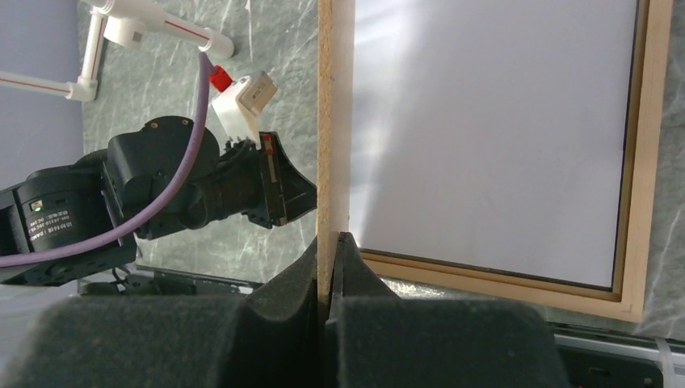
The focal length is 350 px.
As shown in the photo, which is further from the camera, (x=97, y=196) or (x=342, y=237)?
(x=97, y=196)

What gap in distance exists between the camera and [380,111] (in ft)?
1.391

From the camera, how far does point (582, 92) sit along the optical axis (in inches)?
12.83

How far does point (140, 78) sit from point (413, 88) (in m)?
0.542

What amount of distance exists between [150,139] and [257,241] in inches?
12.13

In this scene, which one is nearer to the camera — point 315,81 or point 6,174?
point 315,81

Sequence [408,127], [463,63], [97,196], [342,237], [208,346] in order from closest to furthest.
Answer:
[208,346] → [342,237] → [97,196] → [463,63] → [408,127]

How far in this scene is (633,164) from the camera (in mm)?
303

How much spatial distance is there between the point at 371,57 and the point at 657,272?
36.0cm

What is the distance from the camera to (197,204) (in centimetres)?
29.5

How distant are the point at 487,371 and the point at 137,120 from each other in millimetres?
776

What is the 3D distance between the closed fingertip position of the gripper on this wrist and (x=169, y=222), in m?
0.206

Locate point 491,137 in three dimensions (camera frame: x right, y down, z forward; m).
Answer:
(0.149, -0.058, 0.366)

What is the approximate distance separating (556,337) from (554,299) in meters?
0.043

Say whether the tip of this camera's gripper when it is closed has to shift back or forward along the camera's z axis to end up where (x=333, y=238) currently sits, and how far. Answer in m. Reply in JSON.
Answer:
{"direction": "back", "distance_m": 0.040}

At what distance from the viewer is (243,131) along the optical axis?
341 millimetres

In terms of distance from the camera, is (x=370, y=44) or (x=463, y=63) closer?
(x=463, y=63)

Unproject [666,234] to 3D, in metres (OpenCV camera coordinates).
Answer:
(0.275, 0.036, 0.301)

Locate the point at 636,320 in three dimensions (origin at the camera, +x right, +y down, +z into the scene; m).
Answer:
(0.256, 0.114, 0.308)

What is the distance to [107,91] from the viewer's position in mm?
711

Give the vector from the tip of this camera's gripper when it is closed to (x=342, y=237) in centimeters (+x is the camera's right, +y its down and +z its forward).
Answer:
(0.3, -0.2, -1.8)

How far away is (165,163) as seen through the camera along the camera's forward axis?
23.9 centimetres

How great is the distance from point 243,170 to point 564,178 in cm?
31.0

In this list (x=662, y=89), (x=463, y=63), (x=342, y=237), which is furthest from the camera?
(x=463, y=63)

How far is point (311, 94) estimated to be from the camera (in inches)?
18.64

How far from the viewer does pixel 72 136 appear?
0.767 metres

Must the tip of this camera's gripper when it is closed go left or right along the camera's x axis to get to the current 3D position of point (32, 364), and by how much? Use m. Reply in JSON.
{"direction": "left", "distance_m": 0.021}
